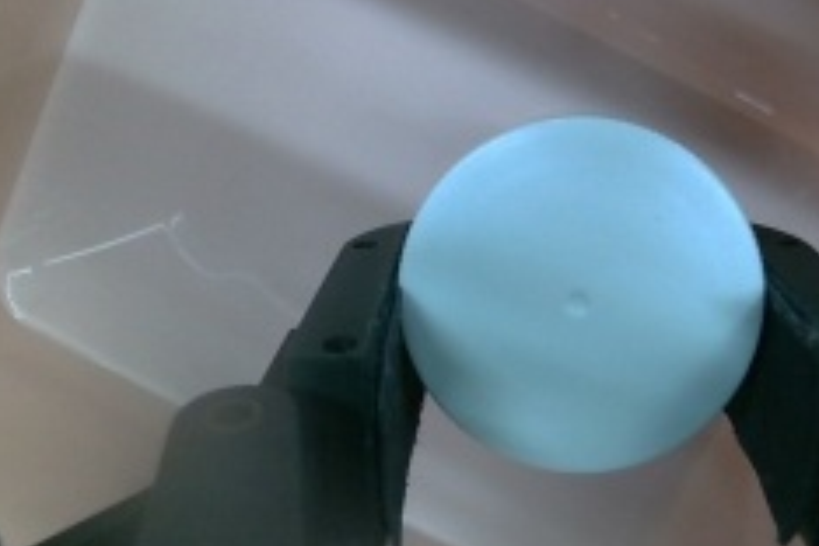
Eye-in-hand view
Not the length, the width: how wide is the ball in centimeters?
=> 3.9 centimeters
